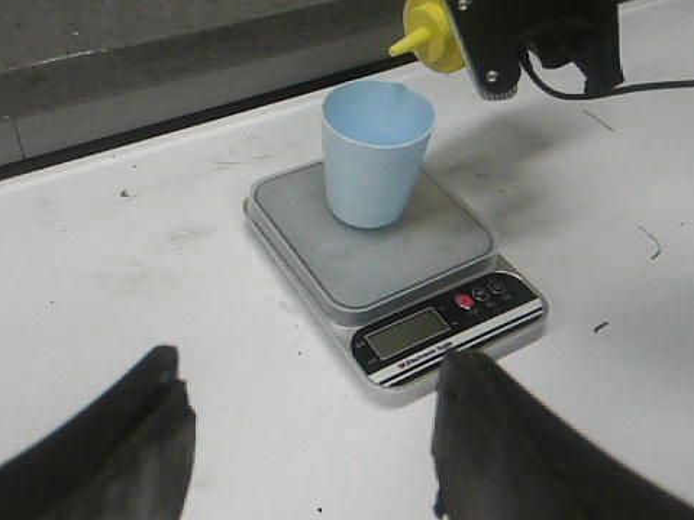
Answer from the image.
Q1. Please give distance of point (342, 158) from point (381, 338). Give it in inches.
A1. 4.6 in

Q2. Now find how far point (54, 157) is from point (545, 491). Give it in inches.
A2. 23.0 in

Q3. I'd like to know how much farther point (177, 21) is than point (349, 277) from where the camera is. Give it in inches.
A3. 4.1 in

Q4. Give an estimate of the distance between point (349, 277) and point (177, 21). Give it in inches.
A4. 10.7 in

